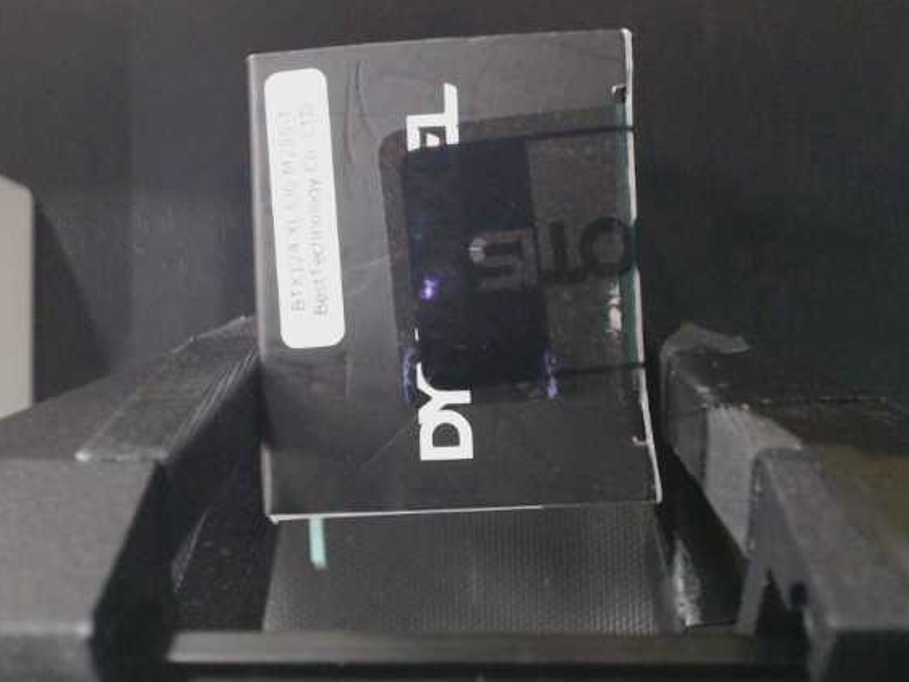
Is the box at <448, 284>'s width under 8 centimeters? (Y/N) Y
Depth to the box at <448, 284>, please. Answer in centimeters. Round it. 12 centimeters
